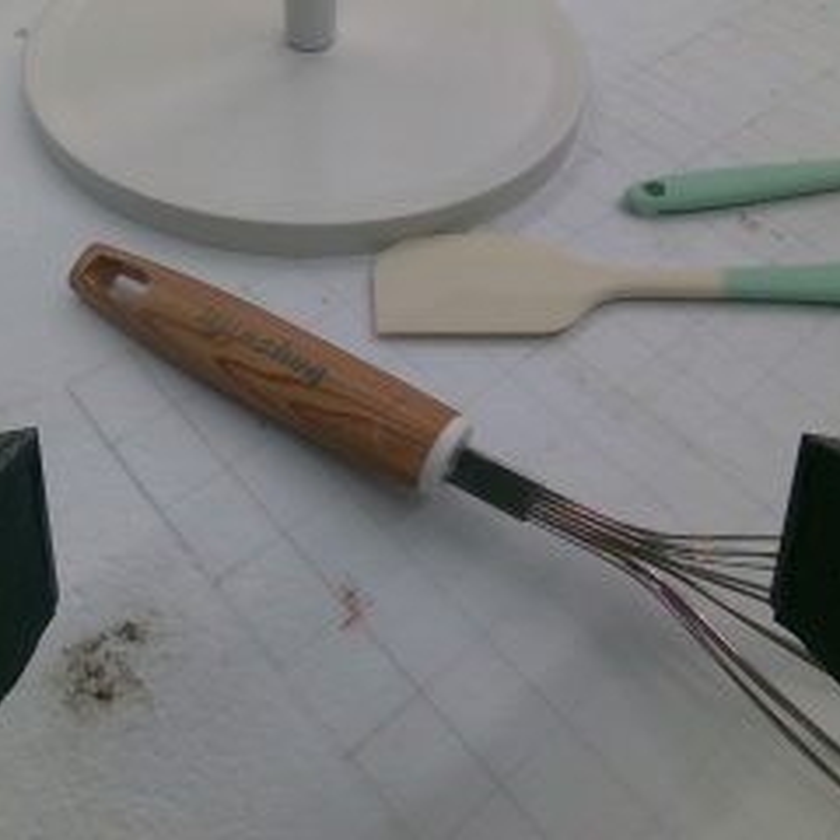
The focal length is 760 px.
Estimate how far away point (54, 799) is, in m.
0.147
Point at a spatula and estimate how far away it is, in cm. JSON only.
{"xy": [463, 285], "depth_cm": 22.4}
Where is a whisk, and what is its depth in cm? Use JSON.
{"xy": [246, 351], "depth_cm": 19.0}
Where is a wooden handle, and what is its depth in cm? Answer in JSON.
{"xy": [344, 404], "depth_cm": 17.9}
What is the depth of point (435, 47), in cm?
28.5
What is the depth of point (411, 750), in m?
0.154
